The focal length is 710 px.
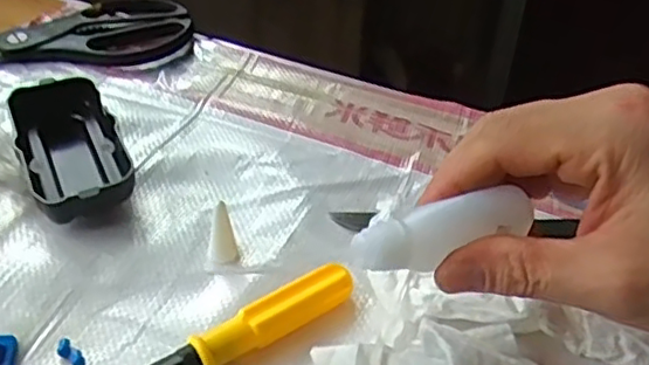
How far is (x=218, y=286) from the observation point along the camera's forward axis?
35.1 centimetres

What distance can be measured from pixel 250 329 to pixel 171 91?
0.218 metres

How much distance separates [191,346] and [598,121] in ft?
0.581

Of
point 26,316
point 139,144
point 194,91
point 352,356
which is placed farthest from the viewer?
point 194,91

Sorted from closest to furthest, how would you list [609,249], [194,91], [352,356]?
1. [609,249]
2. [352,356]
3. [194,91]

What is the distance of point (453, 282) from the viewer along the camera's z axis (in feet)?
0.826

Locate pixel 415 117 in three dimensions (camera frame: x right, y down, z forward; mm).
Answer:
(58, -41, 451)

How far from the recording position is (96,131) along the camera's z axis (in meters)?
0.415

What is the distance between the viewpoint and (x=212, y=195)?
1.259ft

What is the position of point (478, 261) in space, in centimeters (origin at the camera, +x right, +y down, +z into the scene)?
(5.4, 2.7, 24.8)

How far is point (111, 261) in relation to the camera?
0.340 m

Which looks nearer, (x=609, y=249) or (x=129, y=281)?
(x=609, y=249)

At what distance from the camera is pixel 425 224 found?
24.8cm

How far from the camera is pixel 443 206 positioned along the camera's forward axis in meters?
0.250

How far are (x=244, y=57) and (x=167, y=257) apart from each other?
0.199 metres

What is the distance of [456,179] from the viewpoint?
0.254 meters

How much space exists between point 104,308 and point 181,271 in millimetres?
40

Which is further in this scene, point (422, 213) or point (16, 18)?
point (16, 18)

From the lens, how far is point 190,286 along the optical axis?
0.335 metres

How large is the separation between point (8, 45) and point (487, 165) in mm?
375

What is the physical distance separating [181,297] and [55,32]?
266 mm

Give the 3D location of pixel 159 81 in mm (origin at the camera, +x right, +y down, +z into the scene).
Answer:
(-111, -68, 473)

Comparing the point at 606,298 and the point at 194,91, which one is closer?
the point at 606,298
